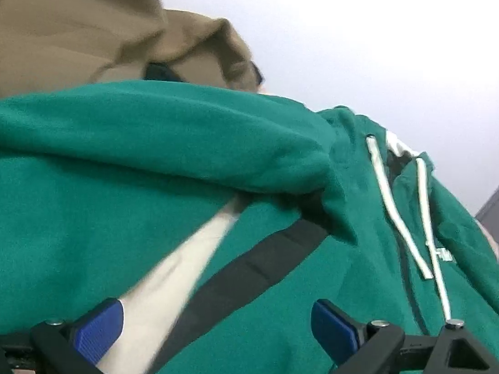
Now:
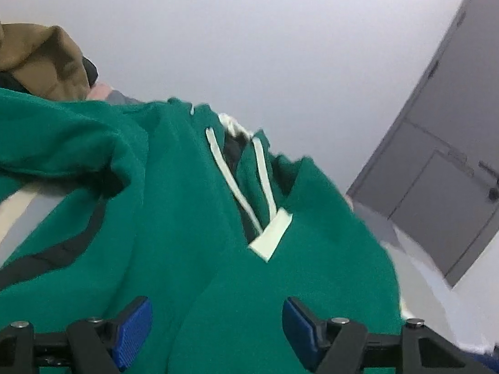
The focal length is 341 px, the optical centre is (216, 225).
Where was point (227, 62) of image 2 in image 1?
[369, 71]
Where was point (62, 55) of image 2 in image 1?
[230, 53]
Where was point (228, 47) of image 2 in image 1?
[370, 55]
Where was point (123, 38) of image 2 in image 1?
[262, 35]
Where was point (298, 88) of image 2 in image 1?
[438, 107]
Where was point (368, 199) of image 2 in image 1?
[492, 232]
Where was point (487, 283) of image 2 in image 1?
out of view
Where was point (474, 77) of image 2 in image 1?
out of view
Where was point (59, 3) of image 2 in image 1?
out of view
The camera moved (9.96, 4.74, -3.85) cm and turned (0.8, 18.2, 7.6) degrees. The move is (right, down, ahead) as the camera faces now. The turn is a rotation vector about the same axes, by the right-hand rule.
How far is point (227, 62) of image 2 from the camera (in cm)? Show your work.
In image 1: (369, 71)
Lens distortion: too large to triangulate
Depth by eye ≈ 149.8 cm
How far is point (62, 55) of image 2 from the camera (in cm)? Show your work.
In image 1: (230, 53)
Lens distortion: too large to triangulate
Depth by eye ≈ 46.6 cm
